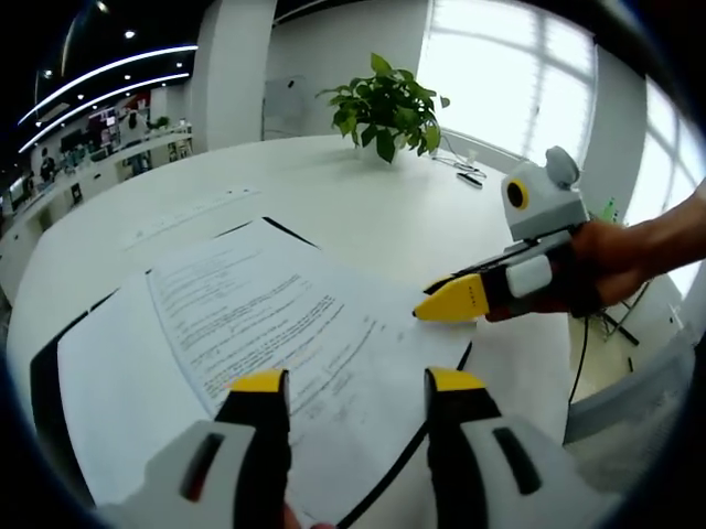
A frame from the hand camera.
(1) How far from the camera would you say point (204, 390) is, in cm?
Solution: 12 centimetres
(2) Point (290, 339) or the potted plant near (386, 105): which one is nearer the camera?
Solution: point (290, 339)
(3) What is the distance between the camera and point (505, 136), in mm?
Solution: 1557 millimetres
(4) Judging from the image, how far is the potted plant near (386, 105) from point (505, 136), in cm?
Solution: 176 centimetres
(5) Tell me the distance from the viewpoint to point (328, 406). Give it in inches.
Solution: 5 inches
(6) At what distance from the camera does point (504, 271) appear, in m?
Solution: 0.13 metres
